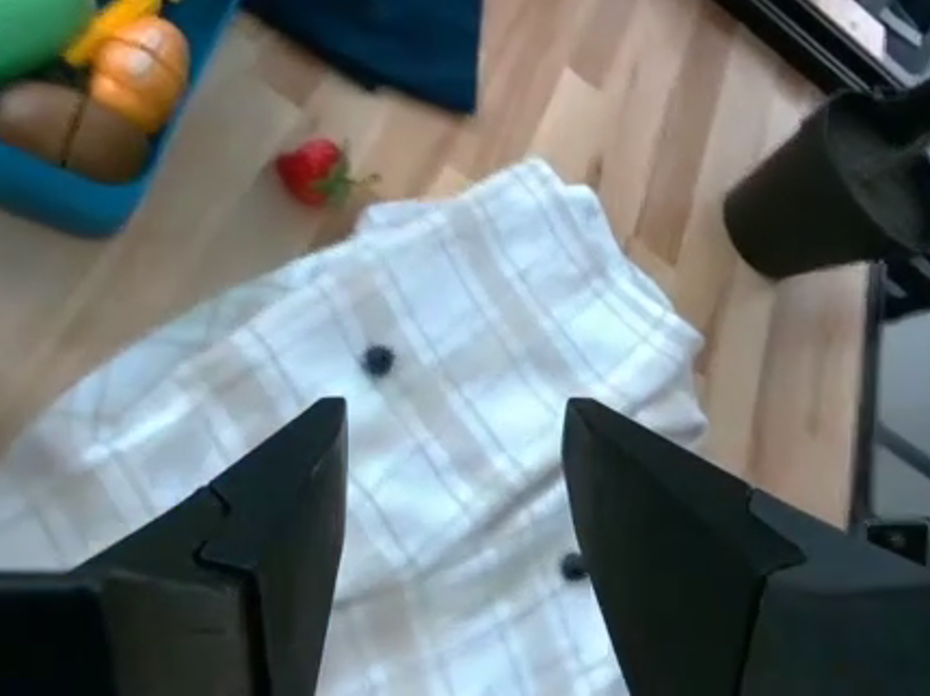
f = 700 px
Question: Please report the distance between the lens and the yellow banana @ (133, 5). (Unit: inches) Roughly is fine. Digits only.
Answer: 14

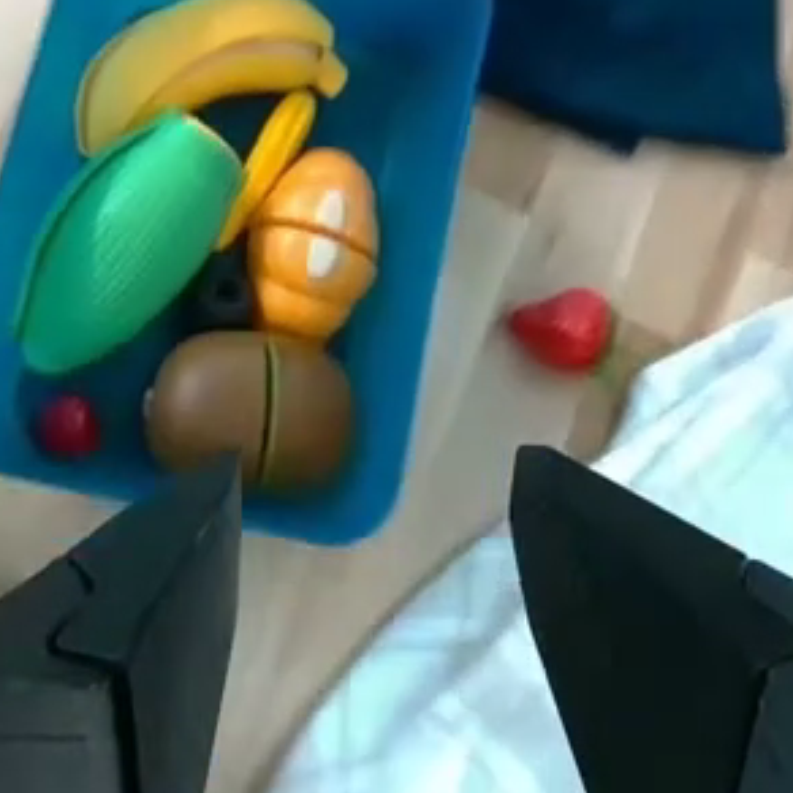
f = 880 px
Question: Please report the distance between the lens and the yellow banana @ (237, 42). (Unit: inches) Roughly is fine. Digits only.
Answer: 11

